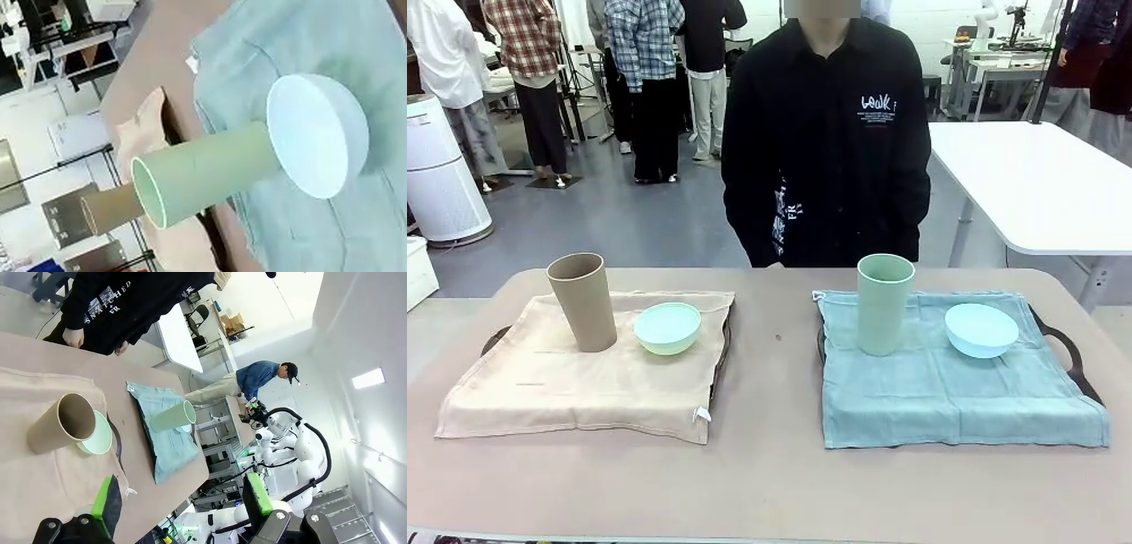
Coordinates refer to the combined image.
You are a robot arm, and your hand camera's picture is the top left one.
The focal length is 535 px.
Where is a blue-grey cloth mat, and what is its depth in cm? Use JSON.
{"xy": [369, 240], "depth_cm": 49.3}
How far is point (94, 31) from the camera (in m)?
3.274
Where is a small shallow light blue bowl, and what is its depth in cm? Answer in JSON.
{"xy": [319, 133], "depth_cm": 42.5}
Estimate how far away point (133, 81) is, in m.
1.019
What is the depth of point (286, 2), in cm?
45.1
